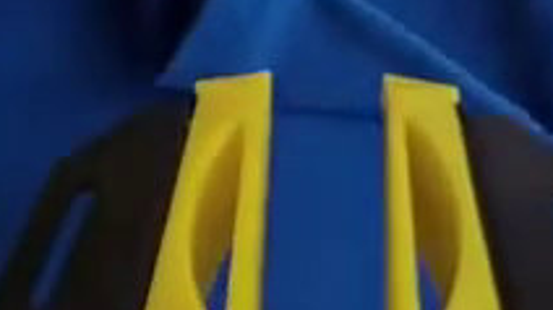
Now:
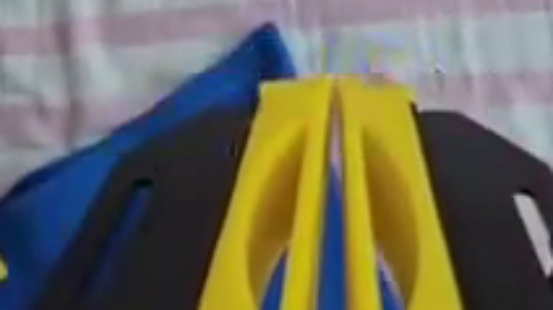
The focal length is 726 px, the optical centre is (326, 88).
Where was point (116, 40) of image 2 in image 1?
out of view
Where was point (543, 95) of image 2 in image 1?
out of view
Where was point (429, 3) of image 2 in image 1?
out of view
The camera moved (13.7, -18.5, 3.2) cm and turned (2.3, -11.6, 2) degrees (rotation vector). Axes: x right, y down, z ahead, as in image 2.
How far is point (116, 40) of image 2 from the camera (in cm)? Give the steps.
In image 1: out of view, so can't triangulate
Depth by eye ~ 26.0 cm
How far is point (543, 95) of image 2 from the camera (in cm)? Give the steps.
In image 1: out of view, so can't triangulate
Depth by eye ~ 22.5 cm
